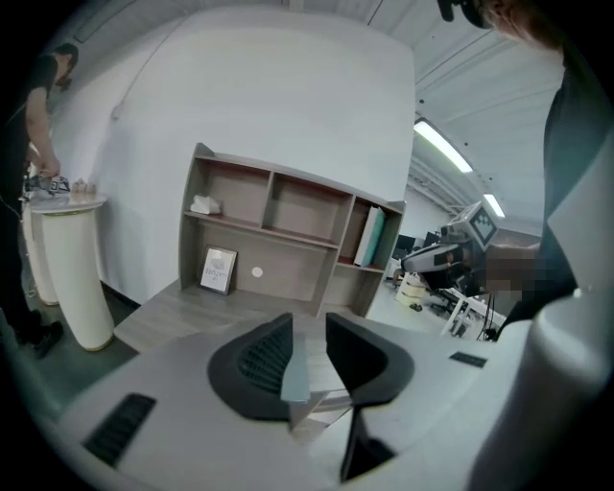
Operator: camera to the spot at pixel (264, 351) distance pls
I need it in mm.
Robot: 68 mm
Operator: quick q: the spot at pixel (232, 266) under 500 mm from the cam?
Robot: nope
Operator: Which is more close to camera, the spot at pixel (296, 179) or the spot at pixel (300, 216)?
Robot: the spot at pixel (296, 179)
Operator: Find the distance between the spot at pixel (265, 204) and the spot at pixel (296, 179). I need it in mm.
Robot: 153 mm
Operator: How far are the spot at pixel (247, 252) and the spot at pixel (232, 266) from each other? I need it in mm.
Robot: 93 mm
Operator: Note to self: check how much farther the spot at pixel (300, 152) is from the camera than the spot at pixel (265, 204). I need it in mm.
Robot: 92 mm
